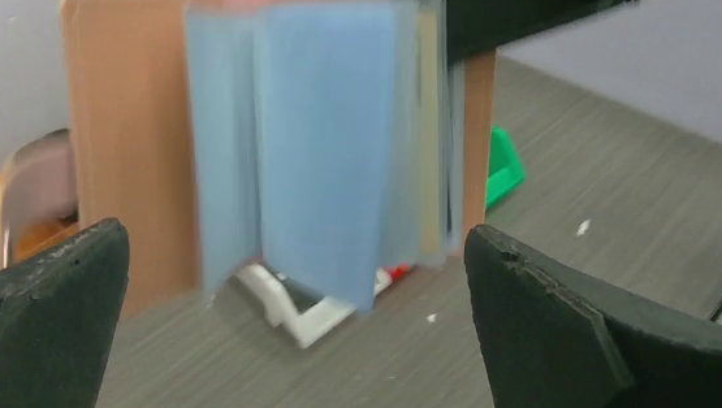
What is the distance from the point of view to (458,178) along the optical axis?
20.5 centimetres

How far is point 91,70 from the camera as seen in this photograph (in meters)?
0.154

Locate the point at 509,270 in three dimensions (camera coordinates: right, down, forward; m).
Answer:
(0.030, 0.014, 0.122)

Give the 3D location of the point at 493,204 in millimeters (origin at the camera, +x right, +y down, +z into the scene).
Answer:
(166, 0, 736)

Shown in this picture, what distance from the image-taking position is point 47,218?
2.146 feet

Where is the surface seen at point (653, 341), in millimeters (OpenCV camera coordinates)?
(37, 17, 78)

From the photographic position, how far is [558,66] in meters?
0.966

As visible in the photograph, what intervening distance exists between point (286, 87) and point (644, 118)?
816 mm

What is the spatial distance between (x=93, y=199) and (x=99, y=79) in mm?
36

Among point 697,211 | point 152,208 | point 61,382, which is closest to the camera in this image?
point 61,382

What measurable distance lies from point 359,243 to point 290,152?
0.040 m

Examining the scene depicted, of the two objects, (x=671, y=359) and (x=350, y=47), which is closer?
(x=671, y=359)

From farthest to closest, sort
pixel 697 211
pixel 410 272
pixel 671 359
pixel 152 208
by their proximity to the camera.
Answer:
pixel 697 211, pixel 410 272, pixel 152 208, pixel 671 359

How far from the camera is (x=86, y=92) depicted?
0.154 meters

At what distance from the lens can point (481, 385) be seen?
0.559 meters

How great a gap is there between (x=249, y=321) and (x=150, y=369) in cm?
11.1

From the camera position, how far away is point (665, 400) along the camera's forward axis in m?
0.073

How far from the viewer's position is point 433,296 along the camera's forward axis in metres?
0.633

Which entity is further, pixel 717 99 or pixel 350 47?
pixel 717 99

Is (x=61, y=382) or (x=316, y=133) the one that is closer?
(x=61, y=382)

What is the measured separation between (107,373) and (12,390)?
530mm

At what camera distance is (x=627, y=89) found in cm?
90.2
